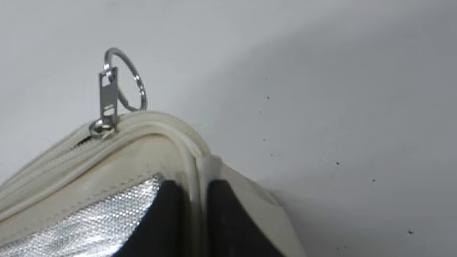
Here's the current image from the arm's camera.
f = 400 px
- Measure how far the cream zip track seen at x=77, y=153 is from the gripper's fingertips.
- 4.5 cm.
